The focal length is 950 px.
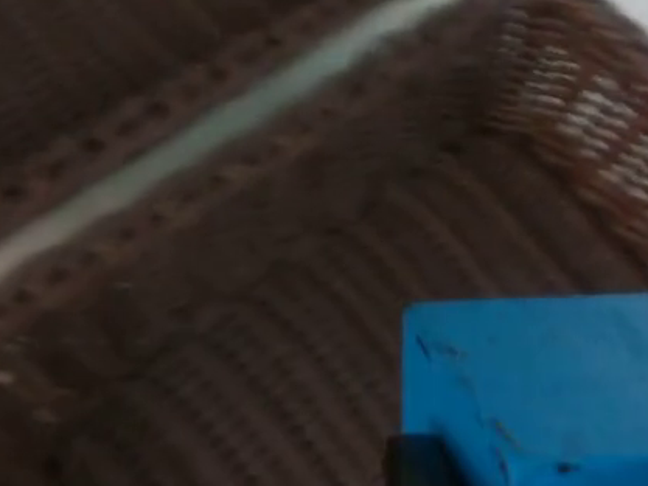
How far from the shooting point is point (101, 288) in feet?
0.93

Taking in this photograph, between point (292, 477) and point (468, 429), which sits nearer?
point (468, 429)

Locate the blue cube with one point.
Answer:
[597,433]

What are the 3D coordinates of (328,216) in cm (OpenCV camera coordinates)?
(0.2, -1.0, 34.6)

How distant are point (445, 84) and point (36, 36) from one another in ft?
0.50

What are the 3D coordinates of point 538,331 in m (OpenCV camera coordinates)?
(0.028, 0.011, 0.124)

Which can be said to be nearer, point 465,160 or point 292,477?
point 292,477

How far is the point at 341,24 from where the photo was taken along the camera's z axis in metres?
0.32

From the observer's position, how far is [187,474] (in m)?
0.30

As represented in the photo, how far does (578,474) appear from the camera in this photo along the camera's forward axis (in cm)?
9.1

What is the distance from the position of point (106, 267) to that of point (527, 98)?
0.18 metres

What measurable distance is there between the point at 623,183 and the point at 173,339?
18.0cm

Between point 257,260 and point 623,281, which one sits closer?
point 257,260

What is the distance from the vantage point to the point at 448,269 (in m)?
0.36

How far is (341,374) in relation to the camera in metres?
0.33

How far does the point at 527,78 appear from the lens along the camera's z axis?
1.206 feet

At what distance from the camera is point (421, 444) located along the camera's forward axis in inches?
4.38

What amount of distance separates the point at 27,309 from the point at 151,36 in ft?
0.45
